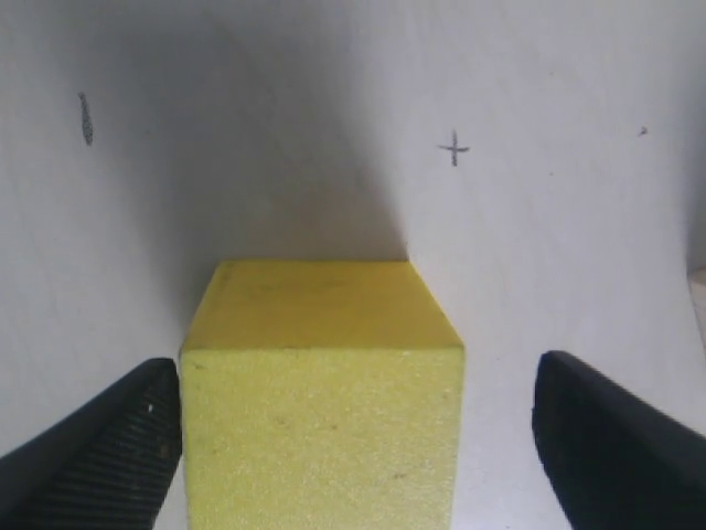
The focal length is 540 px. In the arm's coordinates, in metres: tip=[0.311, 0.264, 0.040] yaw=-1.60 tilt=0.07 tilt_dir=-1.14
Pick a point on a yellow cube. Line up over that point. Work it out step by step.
Yellow cube: at (322, 425)
Going straight down, the gripper lands at: (358, 396)
Gap right in the picture ~ -0.008 m
Gap up in the picture ~ -0.004 m
Picture right, in the arm's axes = (cos(yaw), sin(yaw)) = (cos(-1.60), sin(-1.60)) = (-0.029, -1.000)
Picture up, in the arm's axes = (-sin(yaw), cos(yaw)) = (1.000, -0.029)
Move = gap right * picture right + gap up * picture up = -0.008 * (-0.029, -1.000) + (-0.004) * (1.000, -0.029) = (-0.004, 0.008) m
Target = tip + move = (0.311, 0.264) + (-0.004, 0.008) = (0.307, 0.272) m
Distance to move = sqrt((-0.004)**2 + 0.008**2) = 0.009 m
Already lined up (within 0.02 m)? 0.009 < 0.02, so yes
